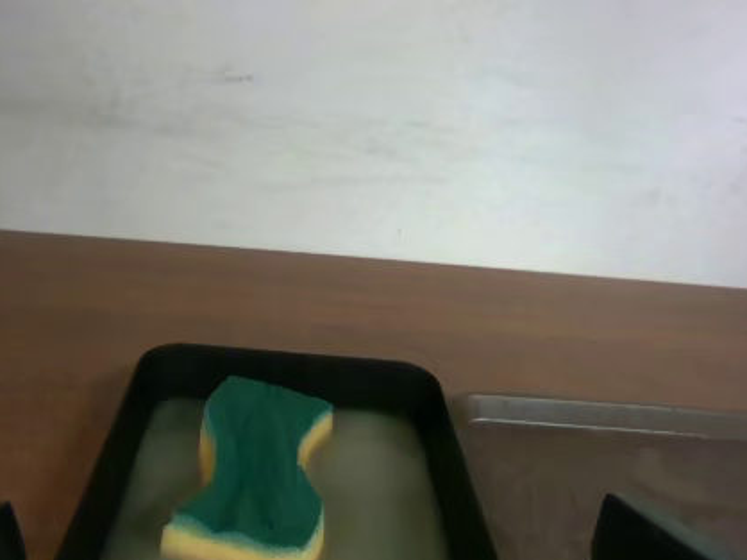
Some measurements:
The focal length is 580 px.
The distance from the camera to the narrow dark tray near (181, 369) is 37cm.
The distance from the camera to the green-and-yellow sponge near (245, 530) is 26cm.
According to the wrist camera, the green-and-yellow sponge sits relative to the claw's center line at 13cm down.
Relative to the jaws, the side-to-side position of the green-and-yellow sponge is 3cm left.
